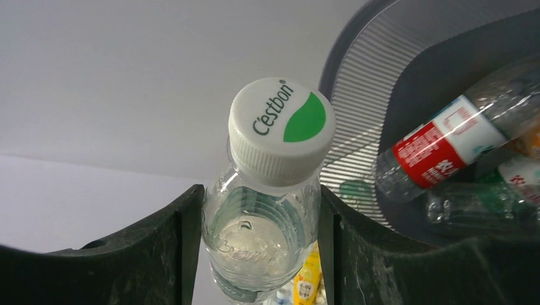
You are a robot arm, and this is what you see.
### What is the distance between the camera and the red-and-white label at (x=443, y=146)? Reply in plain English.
It's about 11 in away.

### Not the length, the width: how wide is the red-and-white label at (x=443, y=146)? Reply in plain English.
About 2 in, judging by the image.

